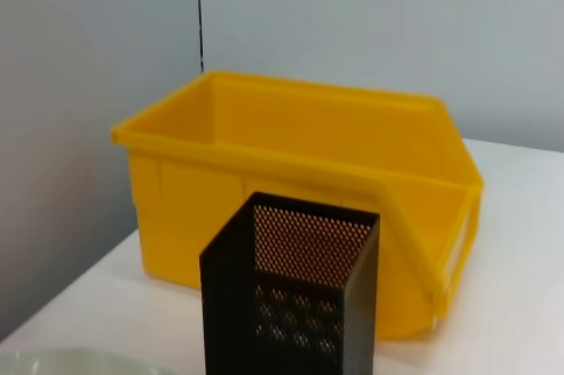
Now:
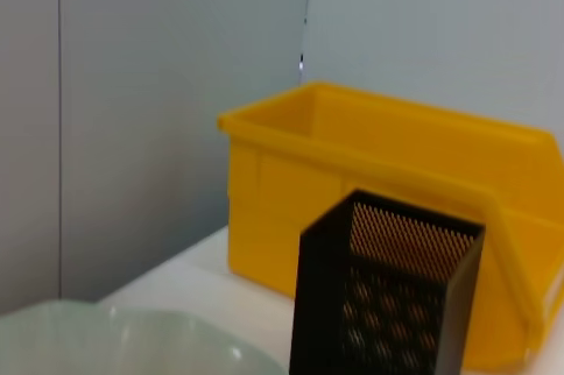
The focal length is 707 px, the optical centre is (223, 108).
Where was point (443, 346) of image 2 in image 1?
[349, 343]
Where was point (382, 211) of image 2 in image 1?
[282, 210]
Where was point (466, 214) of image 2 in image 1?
[362, 201]
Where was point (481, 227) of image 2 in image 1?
[376, 216]
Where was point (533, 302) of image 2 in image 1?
[433, 276]
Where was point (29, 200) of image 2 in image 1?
out of view
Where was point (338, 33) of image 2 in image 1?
[233, 7]
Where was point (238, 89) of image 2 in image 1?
[137, 80]
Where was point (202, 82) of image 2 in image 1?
[97, 81]
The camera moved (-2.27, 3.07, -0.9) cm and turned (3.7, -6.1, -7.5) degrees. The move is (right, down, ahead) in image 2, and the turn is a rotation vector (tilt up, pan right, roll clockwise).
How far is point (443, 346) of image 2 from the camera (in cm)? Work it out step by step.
Match in image 1: (349, 343)
Lens distortion: small
With the camera's turn undone = (349, 343) rotated by (-3.7, 6.1, 7.5) degrees = (396, 421)
Disparity in y = 421 − 346 = 75 px
Pixels from centre = 421 − 108 = 313 px
Depth = (focal length × move down − pixels from centre × move ahead) / disparity = (707 × 3.07 − 313 × (-0.9)) / 75 = (2170.49 − (-281.7)) / 75 = 2452.19 / 75 = 32.7 cm
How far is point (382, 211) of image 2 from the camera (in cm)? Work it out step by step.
Match in image 1: (282, 210)
Lens distortion: small
With the camera's turn undone = (282, 210) rotated by (-3.7, 6.1, 7.5) degrees = (342, 271)
Disparity in y = 271 − 211 = 60 px
Pixels from centre = 271 − 108 = 163 px
Depth = (focal length × move down − pixels from centre × move ahead) / disparity = (707 × 3.07 − 163 × (-0.9)) / 60 = (2170.49 − (-146.7)) / 60 = 2317.19 / 60 = 38.6 cm
